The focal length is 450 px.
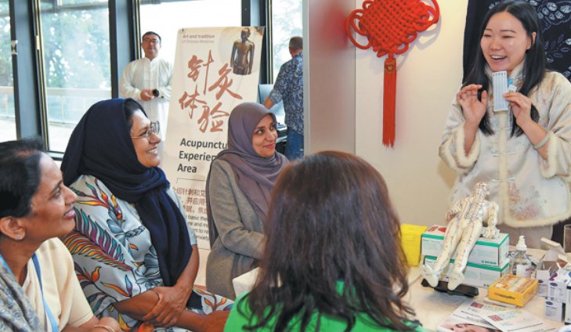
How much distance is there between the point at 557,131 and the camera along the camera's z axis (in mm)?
1728

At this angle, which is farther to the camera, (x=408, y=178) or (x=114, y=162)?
(x=408, y=178)

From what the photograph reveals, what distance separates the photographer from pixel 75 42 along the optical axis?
5.68 meters

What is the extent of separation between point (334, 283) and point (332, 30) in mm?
2178

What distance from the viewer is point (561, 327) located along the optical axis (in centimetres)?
103

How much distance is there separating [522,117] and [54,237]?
65.6 inches

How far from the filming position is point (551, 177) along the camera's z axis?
176cm

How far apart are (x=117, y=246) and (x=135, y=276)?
13cm

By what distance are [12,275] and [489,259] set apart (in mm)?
1265

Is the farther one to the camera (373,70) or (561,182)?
(373,70)

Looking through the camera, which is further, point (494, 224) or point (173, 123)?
point (173, 123)

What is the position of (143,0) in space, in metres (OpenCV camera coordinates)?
(-1.62, -1.90, 5.12)

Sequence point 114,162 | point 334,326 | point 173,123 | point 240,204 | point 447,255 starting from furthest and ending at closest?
point 173,123
point 240,204
point 114,162
point 447,255
point 334,326

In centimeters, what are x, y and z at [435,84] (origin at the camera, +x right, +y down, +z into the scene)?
(87, -48, 261)

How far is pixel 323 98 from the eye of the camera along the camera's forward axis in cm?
266

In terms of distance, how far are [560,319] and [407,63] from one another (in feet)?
6.07

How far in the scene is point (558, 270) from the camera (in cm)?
125

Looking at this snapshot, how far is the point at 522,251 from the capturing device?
4.36 ft

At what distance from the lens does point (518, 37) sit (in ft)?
5.65

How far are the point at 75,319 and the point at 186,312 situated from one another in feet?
1.50

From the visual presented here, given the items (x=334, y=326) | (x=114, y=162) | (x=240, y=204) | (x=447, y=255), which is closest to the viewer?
(x=334, y=326)

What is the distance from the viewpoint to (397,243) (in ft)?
2.72

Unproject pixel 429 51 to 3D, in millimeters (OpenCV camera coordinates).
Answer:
(836, -666, 2594)
